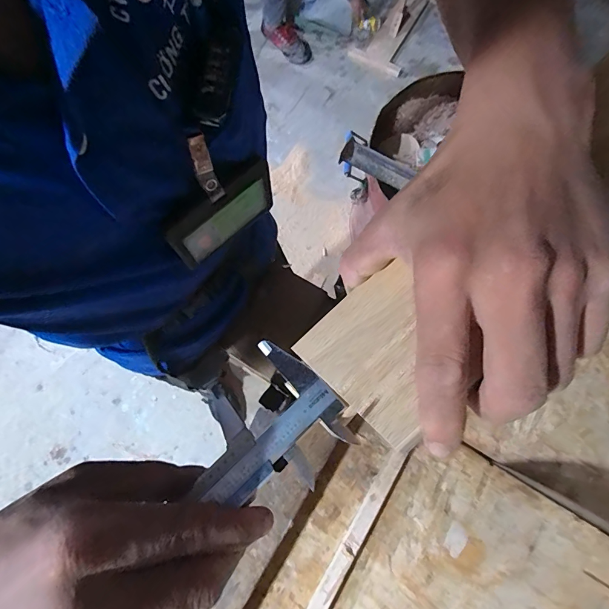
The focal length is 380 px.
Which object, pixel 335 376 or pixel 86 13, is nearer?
pixel 86 13

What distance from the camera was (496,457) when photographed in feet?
1.783

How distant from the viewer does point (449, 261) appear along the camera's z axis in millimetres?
135

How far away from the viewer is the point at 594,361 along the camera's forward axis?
1.911 ft

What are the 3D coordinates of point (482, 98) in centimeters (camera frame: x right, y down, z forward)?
(7.4, -8.6, 15.8)

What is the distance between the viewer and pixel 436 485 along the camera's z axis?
534 mm

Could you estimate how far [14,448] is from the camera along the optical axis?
124.2 cm

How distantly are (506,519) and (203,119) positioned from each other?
0.604 m

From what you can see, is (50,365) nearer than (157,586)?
No

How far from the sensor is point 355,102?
1630mm

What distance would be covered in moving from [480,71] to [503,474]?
54.3cm

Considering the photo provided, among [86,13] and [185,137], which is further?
[185,137]

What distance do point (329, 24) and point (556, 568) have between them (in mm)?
2120

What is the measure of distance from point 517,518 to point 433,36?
1.912m

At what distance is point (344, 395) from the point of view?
0.178m

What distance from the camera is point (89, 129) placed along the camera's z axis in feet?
0.621

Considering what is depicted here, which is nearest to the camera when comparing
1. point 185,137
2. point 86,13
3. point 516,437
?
point 86,13

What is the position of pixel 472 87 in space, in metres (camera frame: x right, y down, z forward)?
(0.072, -0.093, 0.163)

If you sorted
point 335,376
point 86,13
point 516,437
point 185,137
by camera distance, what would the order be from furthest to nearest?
point 516,437 → point 185,137 → point 335,376 → point 86,13

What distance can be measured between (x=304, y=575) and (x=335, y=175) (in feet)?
4.391

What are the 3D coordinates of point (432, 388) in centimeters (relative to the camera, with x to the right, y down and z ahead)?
(5.0, 3.3, 14.9)

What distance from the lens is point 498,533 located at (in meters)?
0.518

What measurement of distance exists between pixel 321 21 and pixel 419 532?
2.048m
